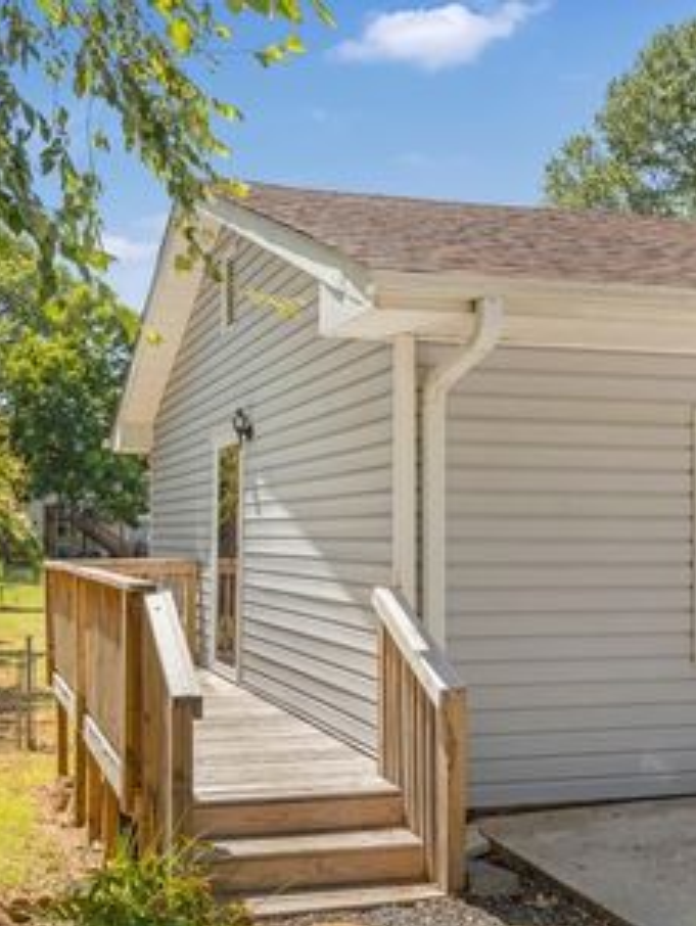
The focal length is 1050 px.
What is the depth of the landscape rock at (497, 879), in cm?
478.5
